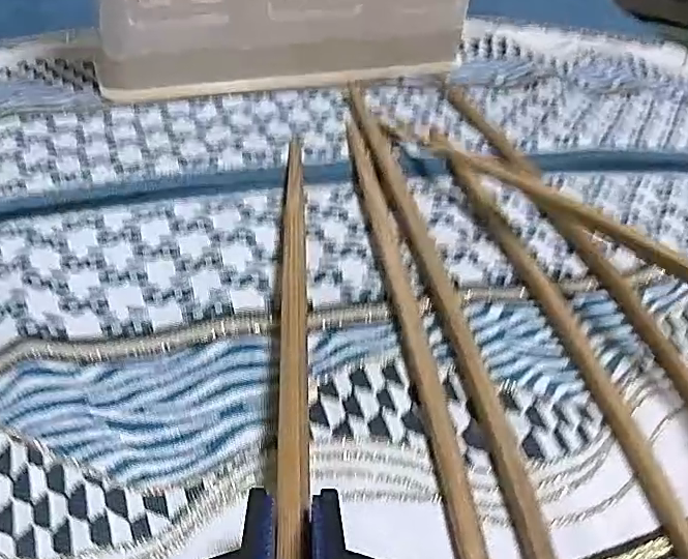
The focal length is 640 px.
Q: Could you check which is nearer to the camera, the wooden chopstick at 292,342 or the surface at 181,223?
A) the wooden chopstick at 292,342
B) the surface at 181,223
A: A
Q: Could you check which is nearer to the camera, the surface at 230,277 or the surface at 316,482?
A) the surface at 316,482
B) the surface at 230,277
A: A
Q: Depth of the surface at 167,223 from the viewer?
A) 30 cm
B) 22 cm
A: B
Q: From the camera, how far is the surface at 102,289?
A) 19 cm
B) 32 cm
A: A
Q: Taking 8.7 cm as the threshold, is the surface at 78,223 beyond it from the camera?
A) No
B) Yes
A: B
Q: In the actual world, the surface at 316,482 is how far from the wooden chopstick at 292,342?
A) 4 cm
B) 8 cm
A: A
Q: Determine whether the surface at 476,307 is positioned at a distance of less than 10 cm from the camera.
A) No
B) Yes
A: A
Q: Not the pixel distance, the real one: how far is the surface at 167,223 from the surface at 78,223?
A) 6 cm
B) 1 cm
C) 2 cm
D) 3 cm
A: D
